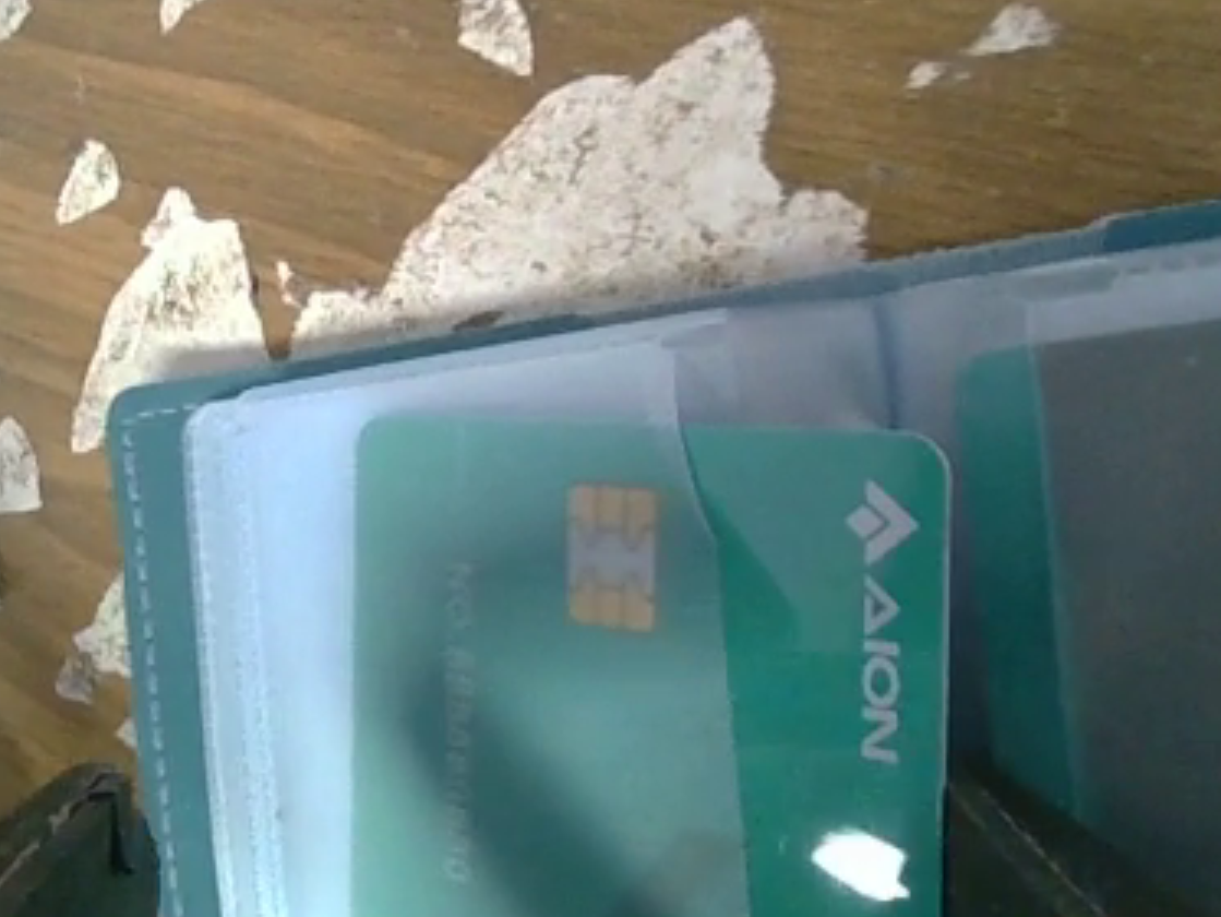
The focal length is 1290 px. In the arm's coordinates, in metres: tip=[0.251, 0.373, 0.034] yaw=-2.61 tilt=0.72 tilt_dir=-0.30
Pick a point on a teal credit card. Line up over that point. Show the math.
Teal credit card: at (653, 699)
Where the gripper would land: (568, 815)
Gap right in the picture ≈ 0.007 m
Gap up in the picture ≈ 0.010 m
Picture right, in the arm's axes = (cos(yaw), sin(yaw)) = (cos(-2.61), sin(-2.61)) = (-0.862, -0.507)
Picture up, in the arm's axes = (-sin(yaw), cos(yaw)) = (0.507, -0.862)
Move = gap right × picture right + gap up × picture up = 0.007 × (-0.862, -0.507) + 0.010 × (0.507, -0.862) = (-0.001, -0.012) m
Target = tip + move = (0.251, 0.373) + (-0.001, -0.012) = (0.250, 0.361) m
Distance to move = √((-0.001)² + (-0.012)²) = 0.012 m
Lined up before moving (within 0.02 m)? 0.012 < 0.02, so yes
